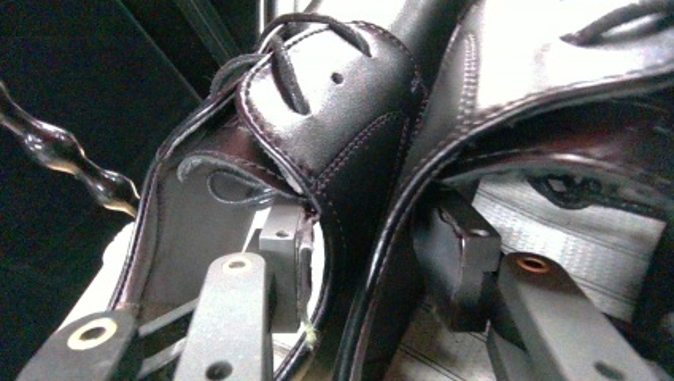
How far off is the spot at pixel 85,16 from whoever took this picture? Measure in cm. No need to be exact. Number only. 94
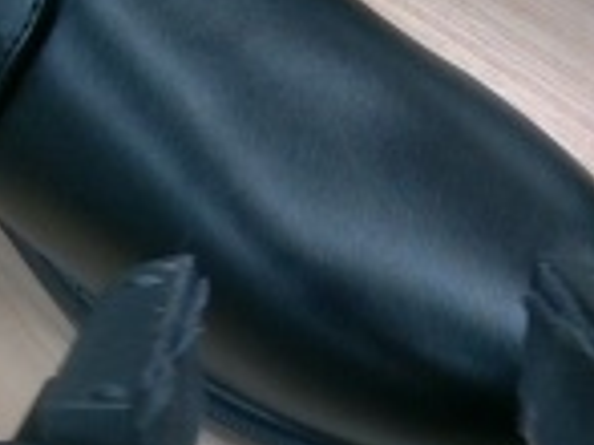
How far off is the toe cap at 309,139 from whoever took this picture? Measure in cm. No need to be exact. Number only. 16
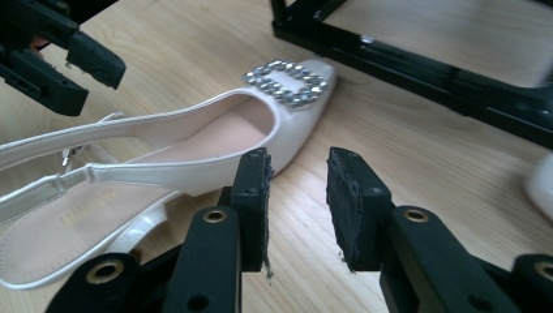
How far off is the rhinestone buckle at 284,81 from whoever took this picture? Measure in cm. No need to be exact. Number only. 20
